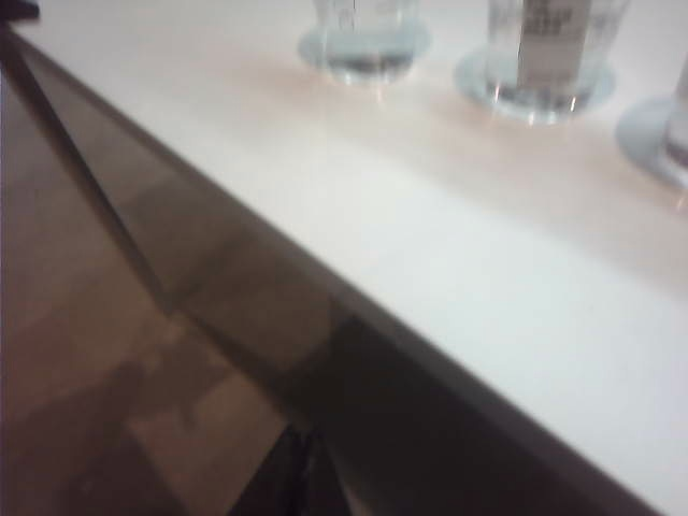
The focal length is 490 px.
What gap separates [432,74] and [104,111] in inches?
9.44

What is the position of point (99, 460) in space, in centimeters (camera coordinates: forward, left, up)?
(97.1, 49.6, -40.4)

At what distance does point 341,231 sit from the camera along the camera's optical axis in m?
0.244

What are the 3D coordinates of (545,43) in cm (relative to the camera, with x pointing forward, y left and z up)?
(25.8, -10.3, 11.2)

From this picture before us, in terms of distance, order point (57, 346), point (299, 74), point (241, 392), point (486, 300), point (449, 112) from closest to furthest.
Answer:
point (486, 300)
point (449, 112)
point (299, 74)
point (241, 392)
point (57, 346)

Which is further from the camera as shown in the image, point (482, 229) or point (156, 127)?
point (156, 127)

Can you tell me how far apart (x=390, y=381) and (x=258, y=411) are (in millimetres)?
279

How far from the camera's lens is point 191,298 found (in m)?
1.233

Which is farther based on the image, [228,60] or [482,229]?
[228,60]

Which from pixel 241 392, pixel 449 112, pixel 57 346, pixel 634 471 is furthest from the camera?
pixel 57 346

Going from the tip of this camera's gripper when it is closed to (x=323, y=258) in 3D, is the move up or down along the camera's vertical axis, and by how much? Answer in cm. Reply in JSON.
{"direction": "up", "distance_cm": 3.6}

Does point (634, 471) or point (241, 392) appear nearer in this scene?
point (634, 471)

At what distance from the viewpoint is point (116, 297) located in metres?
1.263

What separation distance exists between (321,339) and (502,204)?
89.5 centimetres

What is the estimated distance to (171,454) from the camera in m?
0.964

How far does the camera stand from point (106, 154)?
5.579ft

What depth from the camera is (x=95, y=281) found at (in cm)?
130.9

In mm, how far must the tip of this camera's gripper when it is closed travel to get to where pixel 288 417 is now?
943

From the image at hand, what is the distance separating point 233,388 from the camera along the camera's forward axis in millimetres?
1047

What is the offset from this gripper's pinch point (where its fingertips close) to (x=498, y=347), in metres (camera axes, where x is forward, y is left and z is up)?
(0.098, -0.067, 0.001)

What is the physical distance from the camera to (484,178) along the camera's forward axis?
26.3 cm

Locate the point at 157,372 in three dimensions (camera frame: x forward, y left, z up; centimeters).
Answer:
(109.8, 43.1, -25.9)

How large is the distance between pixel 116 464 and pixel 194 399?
18.2cm

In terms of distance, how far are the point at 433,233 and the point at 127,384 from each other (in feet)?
3.415

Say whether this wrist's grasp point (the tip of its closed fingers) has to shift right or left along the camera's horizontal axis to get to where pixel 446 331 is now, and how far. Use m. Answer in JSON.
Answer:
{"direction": "right", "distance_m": 0.048}

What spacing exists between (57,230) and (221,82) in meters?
1.349

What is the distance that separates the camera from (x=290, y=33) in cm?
40.6
